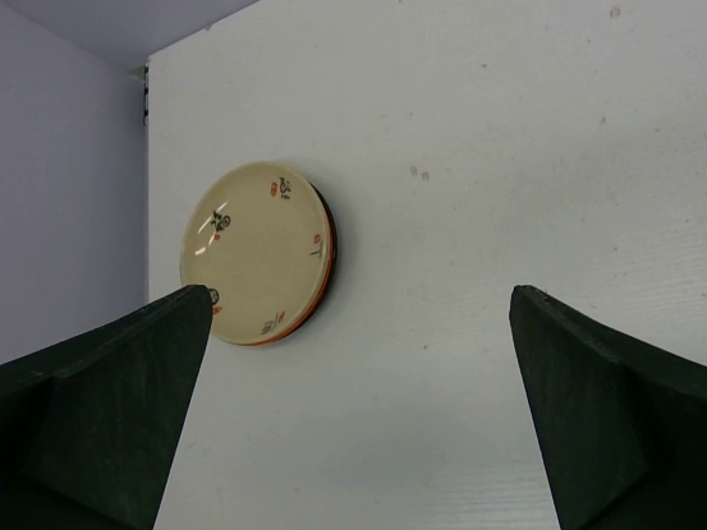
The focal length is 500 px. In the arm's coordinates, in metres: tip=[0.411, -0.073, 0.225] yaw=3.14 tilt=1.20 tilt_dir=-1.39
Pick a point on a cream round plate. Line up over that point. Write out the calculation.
Cream round plate: pixel (260, 230)
Where the gripper would land: (507, 342)
Offset right in the image ≈ -0.201 m
Offset up in the image ≈ 0.103 m
Image right, in the arm's axes = (cos(yaw), sin(yaw)) = (cos(3.14), sin(3.14)) = (-1.000, 0.002)
Image up, in the arm's axes = (-sin(yaw), cos(yaw)) = (-0.002, -1.000)
Move = offset right * image right + offset up * image up = -0.201 * (-1.000, 0.002) + 0.103 * (-0.002, -1.000) = (0.201, -0.103) m
Goal = tip + move = (0.411, -0.073) + (0.201, -0.103) = (0.612, -0.176) m
Distance to move = sqrt(0.201^2 + (-0.103)^2) = 0.226 m
Lined up already (within 0.02 m)? 0.226 >= 0.02, so no
